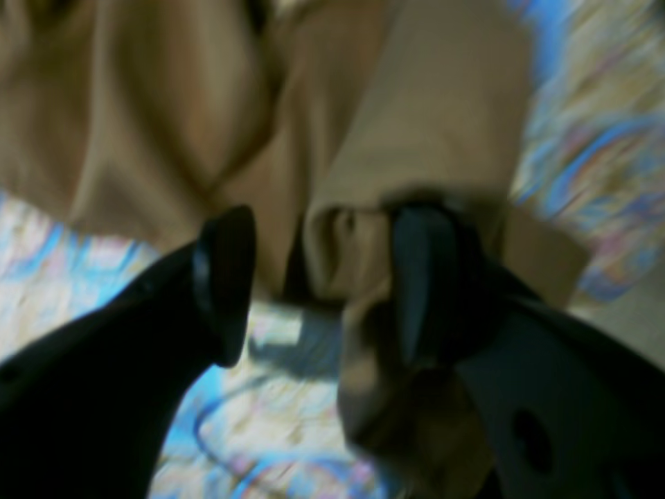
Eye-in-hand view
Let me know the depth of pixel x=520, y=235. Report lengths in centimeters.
20.5 centimeters
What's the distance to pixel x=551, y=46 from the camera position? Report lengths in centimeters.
19.5 centimeters
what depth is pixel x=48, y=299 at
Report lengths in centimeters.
22.3 centimeters
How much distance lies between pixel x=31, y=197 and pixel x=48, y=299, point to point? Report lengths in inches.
2.4 inches
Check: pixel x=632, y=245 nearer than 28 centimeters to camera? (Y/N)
Y
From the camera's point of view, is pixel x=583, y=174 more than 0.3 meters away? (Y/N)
N
